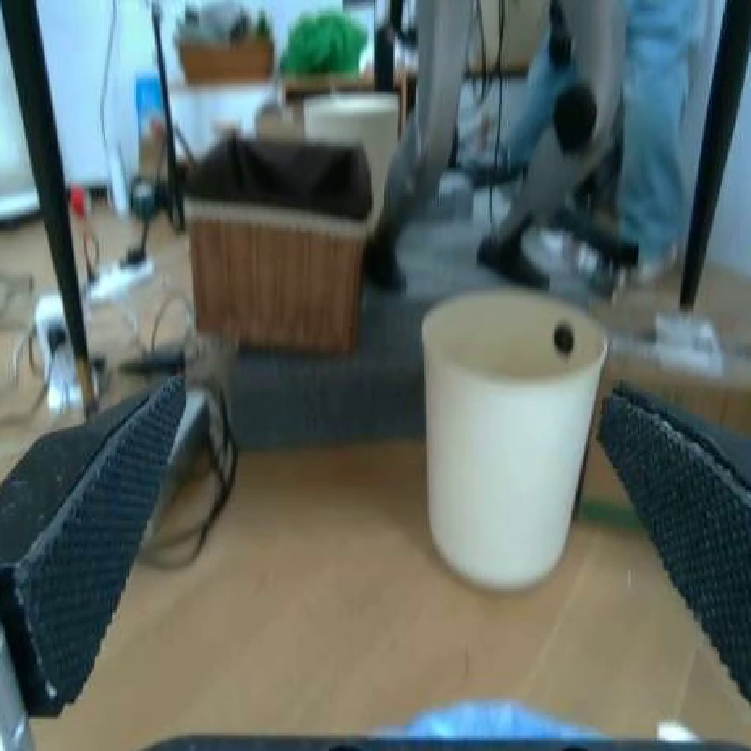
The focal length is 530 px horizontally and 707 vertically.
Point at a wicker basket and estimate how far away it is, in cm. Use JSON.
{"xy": [277, 274], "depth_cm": 91.2}
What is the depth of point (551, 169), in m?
1.05
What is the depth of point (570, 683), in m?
0.60
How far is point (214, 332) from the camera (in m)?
0.94
